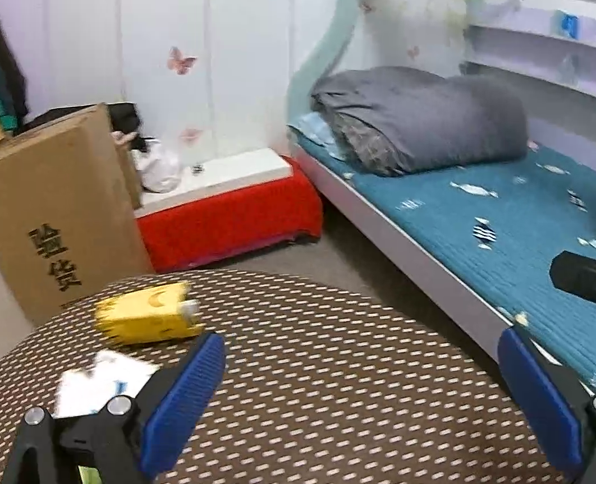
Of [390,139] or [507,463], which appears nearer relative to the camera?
[507,463]

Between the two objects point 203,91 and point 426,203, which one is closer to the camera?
point 426,203

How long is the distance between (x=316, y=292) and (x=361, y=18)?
1635mm

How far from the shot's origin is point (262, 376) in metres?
0.274

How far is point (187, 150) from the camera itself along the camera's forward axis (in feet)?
5.058

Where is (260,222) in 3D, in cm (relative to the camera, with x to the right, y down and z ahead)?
(-16.0, -8.2, 146.3)

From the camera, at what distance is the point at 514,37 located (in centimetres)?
136.0

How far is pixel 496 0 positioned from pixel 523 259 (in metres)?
1.670

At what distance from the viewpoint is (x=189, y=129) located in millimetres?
1495

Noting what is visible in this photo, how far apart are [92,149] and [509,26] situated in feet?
6.643

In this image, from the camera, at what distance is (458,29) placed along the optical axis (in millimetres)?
1629

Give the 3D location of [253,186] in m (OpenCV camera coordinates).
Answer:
(-0.187, -0.226, 1.402)

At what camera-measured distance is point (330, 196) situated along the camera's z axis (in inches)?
55.98

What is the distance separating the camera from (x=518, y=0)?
1.250 meters

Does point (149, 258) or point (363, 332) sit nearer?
point (363, 332)

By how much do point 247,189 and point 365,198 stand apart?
1.643ft

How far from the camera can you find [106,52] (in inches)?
45.57

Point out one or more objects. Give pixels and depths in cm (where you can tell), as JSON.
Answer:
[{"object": "red bench", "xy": [229, 220], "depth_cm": 140.2}, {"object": "cardboard box", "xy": [55, 209]}, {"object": "crumpled yellow packet", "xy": [150, 313], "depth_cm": 27.9}, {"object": "round dotted table", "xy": [335, 428], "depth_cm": 22.8}]
